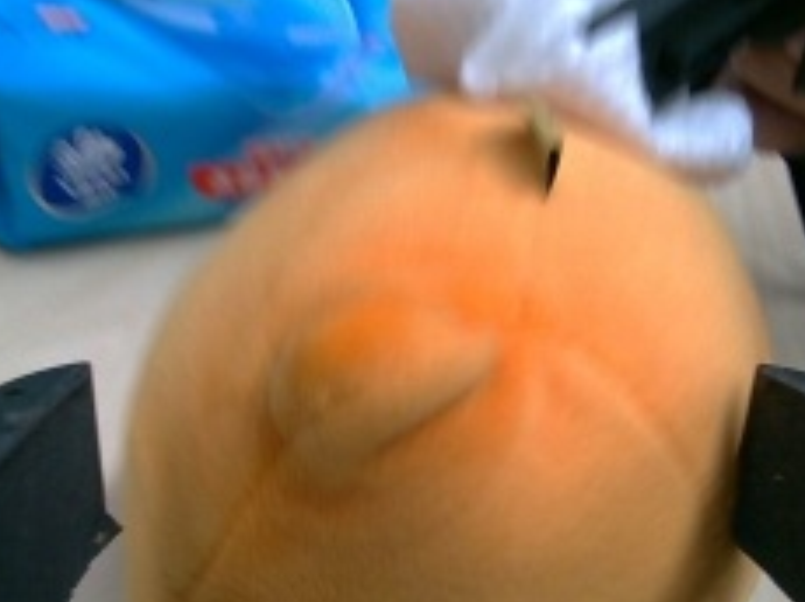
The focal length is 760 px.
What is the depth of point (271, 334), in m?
0.085
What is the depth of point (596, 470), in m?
0.093
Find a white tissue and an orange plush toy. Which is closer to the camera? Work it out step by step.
White tissue: pixel (484, 19), depth ≈ 13.0 cm
Orange plush toy: pixel (432, 456), depth ≈ 7.7 cm
Comparison: 7.7 < 13.0
Closer: orange plush toy
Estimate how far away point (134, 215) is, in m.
0.251
